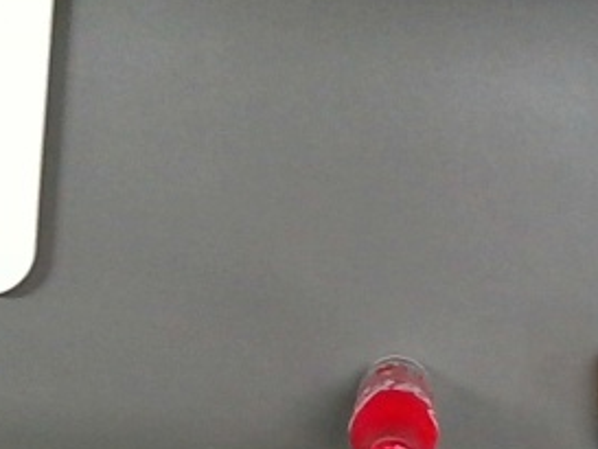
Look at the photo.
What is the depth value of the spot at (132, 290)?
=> ~59.8 cm
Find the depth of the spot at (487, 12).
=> ~56.9 cm
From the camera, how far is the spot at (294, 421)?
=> ~58.5 cm
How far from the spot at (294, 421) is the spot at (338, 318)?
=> ~7.9 cm
